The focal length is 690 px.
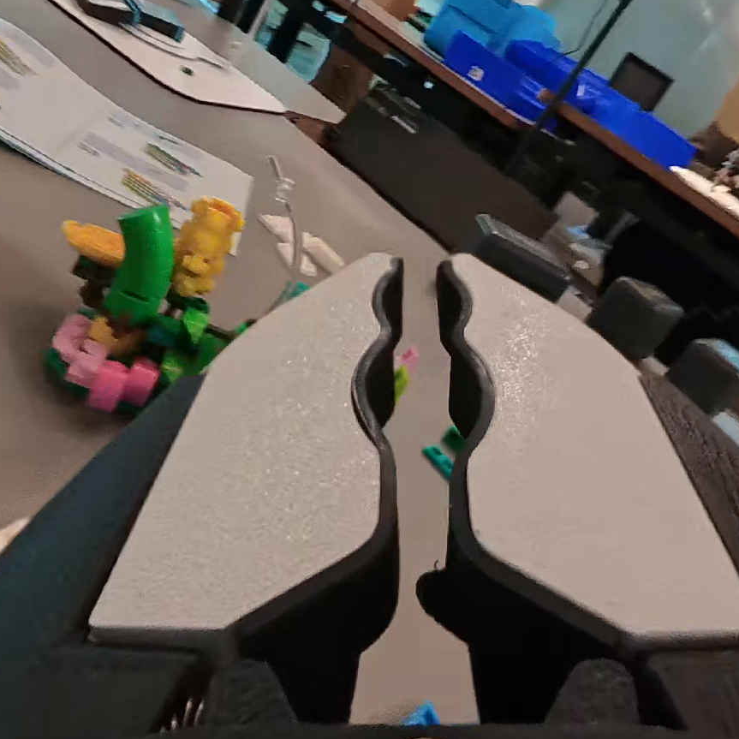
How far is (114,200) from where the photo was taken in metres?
0.336

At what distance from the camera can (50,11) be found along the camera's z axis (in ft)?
1.664

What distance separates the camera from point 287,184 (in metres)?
0.484

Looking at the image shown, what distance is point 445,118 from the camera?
6.244 feet

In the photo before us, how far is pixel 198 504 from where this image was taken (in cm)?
8.0

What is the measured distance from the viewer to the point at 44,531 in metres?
0.078

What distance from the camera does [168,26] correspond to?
0.577 m

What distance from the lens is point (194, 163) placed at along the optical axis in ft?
1.391

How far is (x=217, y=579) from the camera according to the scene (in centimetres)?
7.2
